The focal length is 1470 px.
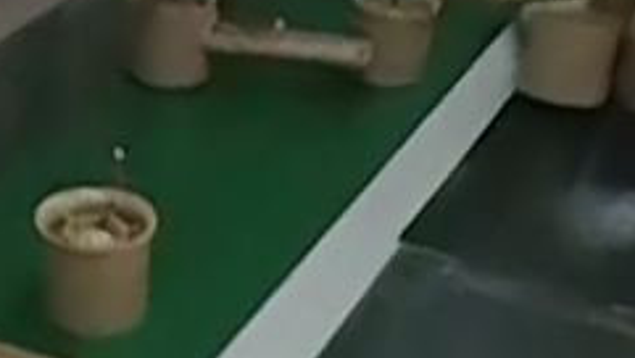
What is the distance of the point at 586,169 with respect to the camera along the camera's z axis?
925 mm

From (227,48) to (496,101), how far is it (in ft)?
0.567

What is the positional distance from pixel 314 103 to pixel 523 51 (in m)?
0.149

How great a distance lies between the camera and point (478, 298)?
2.400 ft

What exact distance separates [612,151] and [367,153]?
0.151 meters

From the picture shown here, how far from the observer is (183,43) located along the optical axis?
3.087 ft

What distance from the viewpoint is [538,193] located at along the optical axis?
3.047 feet

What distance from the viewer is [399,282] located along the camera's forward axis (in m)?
0.752

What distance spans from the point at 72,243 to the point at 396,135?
300 mm

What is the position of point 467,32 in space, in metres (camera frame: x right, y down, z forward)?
(0.096, -0.094, 0.969)

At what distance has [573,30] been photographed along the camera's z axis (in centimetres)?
93.4

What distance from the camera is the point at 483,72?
0.935 metres

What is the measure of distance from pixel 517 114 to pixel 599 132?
5.3cm

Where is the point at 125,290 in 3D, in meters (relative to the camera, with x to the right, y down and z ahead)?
(-0.090, 0.053, 0.688)

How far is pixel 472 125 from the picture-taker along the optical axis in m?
0.920

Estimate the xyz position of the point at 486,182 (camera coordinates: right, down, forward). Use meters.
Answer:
(0.103, 0.003, 0.921)
